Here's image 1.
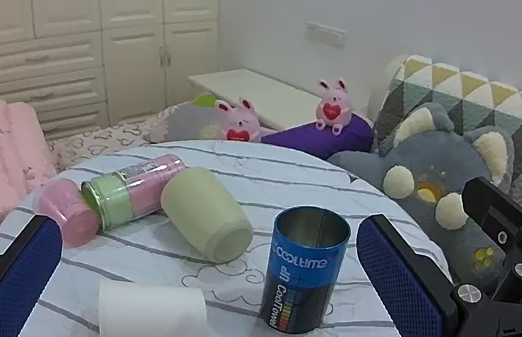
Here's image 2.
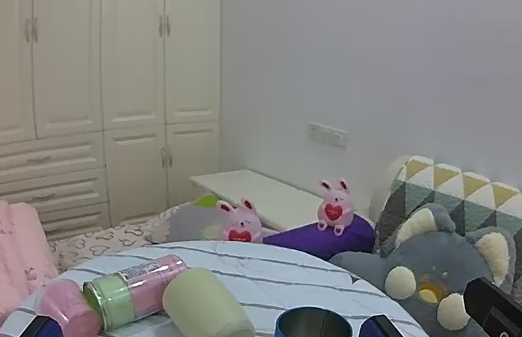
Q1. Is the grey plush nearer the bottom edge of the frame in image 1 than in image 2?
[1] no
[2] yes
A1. 1

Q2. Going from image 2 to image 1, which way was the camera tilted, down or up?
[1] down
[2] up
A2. 1

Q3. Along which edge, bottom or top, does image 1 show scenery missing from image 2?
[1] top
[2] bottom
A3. 2

